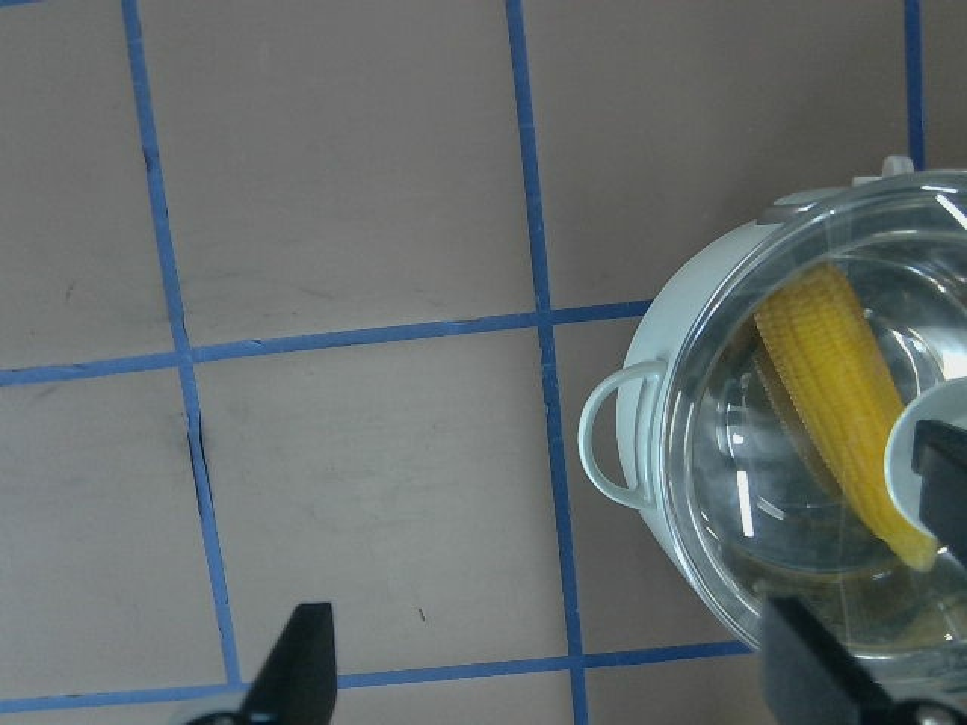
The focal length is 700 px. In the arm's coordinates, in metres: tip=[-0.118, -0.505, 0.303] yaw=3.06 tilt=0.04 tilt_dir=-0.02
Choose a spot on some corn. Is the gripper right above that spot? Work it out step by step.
Corn: at (813, 331)
Where the gripper would land: (525, 403)
Offset right in the picture ≈ 0.147 m
Offset up in the picture ≈ 0.051 m
Picture right, in the arm's axes = (cos(yaw), sin(yaw)) = (cos(3.06), sin(3.06)) = (-0.997, 0.082)
Picture up, in the arm's axes = (-sin(yaw), cos(yaw)) = (-0.082, -0.997)
Move = offset right * picture right + offset up * picture up = 0.147 * (-0.997, 0.082) + 0.051 * (-0.082, -0.997) = (-0.151, -0.039) m
Goal = tip + move = (-0.118, -0.505) + (-0.151, -0.039) = (-0.269, -0.544) m
Distance to move = sqrt((-0.151)^2 + (-0.039)^2) = 0.156 m
Lined up (within 0.02 m)? 0.156 >= 0.02, so no
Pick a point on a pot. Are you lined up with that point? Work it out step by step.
Pot: at (753, 520)
Where the gripper would land: (525, 403)
Offset right in the picture ≈ 0.135 m
Offset up in the picture ≈ -0.065 m
Picture right, in the arm's axes = (cos(yaw), sin(yaw)) = (cos(3.06), sin(3.06)) = (-0.997, 0.082)
Picture up, in the arm's axes = (-sin(yaw), cos(yaw)) = (-0.082, -0.997)
Move = offset right * picture right + offset up * picture up = 0.135 * (-0.997, 0.082) + (-0.065) * (-0.082, -0.997) = (-0.129, 0.076) m
Goal = tip + move = (-0.118, -0.505) + (-0.129, 0.076) = (-0.247, -0.429) m
Distance to move = sqrt((-0.129)^2 + 0.076^2) = 0.150 m
Lined up (within 0.02 m)? 0.150 >= 0.02, so no
